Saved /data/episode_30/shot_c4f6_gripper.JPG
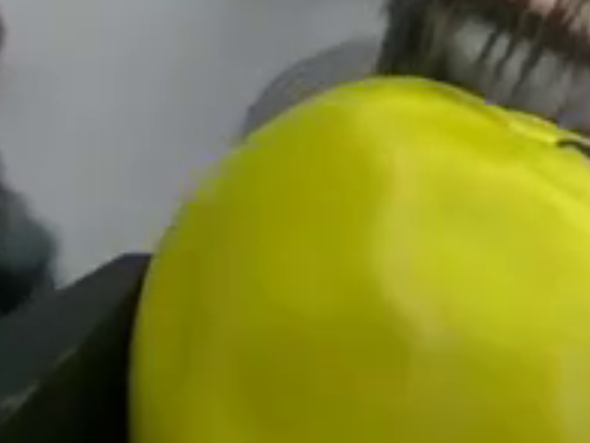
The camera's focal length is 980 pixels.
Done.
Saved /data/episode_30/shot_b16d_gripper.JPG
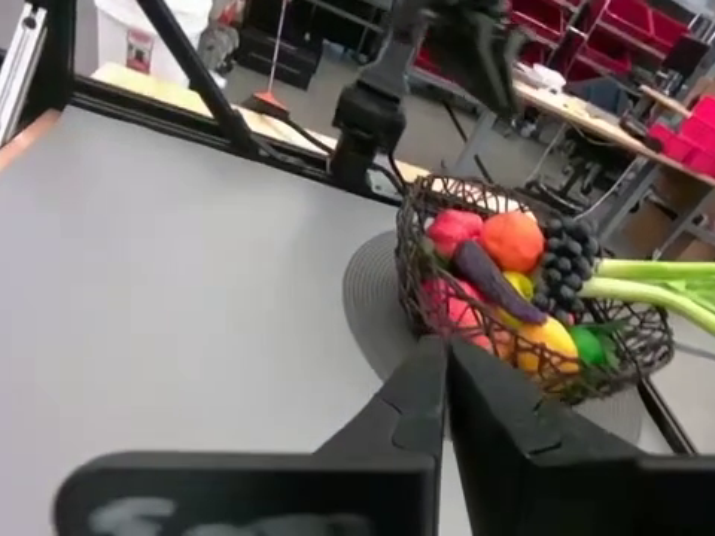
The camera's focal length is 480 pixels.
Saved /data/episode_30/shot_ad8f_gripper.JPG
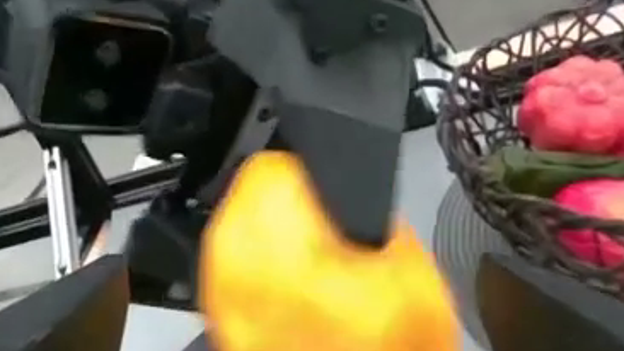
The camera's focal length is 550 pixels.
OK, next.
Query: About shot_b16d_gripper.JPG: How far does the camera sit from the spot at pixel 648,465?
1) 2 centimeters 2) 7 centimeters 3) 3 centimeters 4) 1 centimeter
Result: 3
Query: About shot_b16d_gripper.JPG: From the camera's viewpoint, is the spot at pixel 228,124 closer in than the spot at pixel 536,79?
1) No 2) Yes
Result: 2
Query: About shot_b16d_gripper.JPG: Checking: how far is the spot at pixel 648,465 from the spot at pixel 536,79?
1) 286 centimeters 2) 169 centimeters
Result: 1
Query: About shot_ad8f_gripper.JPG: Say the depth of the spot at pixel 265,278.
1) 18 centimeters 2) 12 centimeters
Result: 2
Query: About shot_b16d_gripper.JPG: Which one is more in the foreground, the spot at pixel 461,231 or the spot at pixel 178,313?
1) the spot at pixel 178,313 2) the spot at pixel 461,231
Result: 1
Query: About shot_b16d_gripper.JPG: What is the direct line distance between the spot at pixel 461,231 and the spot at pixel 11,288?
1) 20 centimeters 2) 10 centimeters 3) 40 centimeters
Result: 3
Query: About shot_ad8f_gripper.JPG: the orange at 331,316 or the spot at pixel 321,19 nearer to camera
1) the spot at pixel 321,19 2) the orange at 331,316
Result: 2
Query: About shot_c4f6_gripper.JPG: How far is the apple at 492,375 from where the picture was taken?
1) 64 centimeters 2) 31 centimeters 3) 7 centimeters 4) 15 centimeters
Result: 3
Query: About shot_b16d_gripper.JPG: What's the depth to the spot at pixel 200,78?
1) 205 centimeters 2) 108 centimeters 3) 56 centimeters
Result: 3
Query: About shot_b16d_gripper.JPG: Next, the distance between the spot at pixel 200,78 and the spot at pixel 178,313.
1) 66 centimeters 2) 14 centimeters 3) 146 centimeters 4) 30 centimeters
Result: 4
